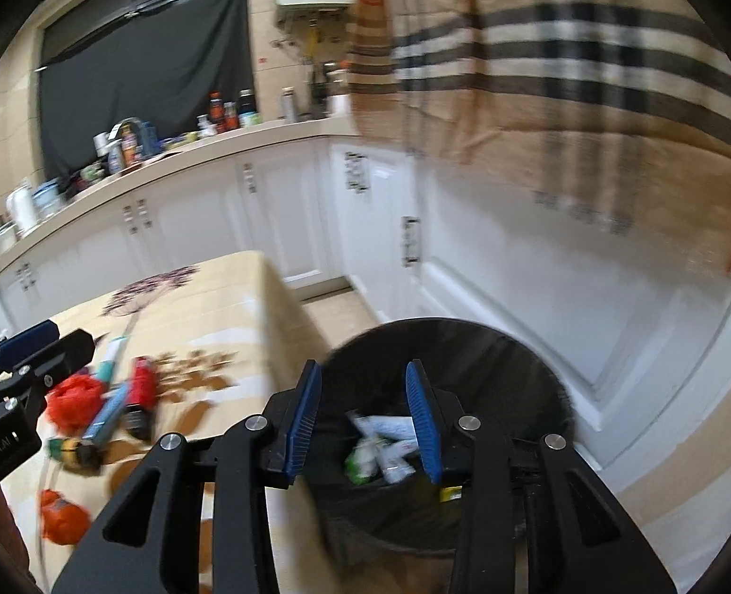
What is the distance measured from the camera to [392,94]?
0.43 metres

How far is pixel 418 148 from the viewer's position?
1.302ft

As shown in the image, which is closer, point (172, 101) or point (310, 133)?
point (310, 133)

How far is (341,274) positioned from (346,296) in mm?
103

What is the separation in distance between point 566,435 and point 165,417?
34.1 cm

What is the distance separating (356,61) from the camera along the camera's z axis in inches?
15.34

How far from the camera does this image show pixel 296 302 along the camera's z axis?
449mm

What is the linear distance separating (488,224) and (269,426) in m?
0.41

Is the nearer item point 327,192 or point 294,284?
point 327,192

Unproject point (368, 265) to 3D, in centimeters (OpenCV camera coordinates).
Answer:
(1.0, -10.6, 98.1)

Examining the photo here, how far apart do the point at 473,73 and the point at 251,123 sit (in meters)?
1.47

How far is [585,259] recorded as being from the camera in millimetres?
254

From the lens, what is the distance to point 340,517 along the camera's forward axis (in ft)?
0.57

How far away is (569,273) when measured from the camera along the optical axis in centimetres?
28.1

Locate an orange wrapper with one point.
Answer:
[61, 516]

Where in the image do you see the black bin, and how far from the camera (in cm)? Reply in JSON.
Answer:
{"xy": [458, 351], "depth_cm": 34.7}

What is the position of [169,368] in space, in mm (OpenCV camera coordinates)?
(-174, 64, 211)

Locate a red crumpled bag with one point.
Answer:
(75,405)

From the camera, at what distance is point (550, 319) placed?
0.33 metres
